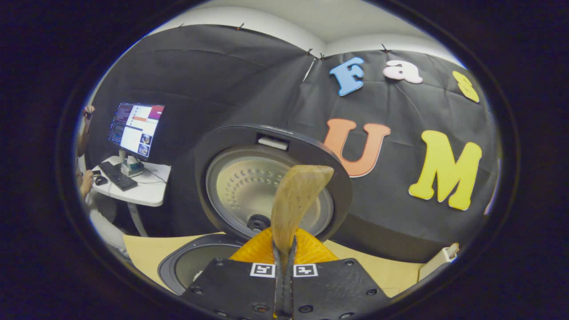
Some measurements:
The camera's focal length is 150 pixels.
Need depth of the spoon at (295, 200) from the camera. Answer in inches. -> 3.7 inches
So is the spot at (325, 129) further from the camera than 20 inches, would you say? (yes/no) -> Yes
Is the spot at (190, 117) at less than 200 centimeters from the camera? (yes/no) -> Yes
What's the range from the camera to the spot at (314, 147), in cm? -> 12.1 centimeters
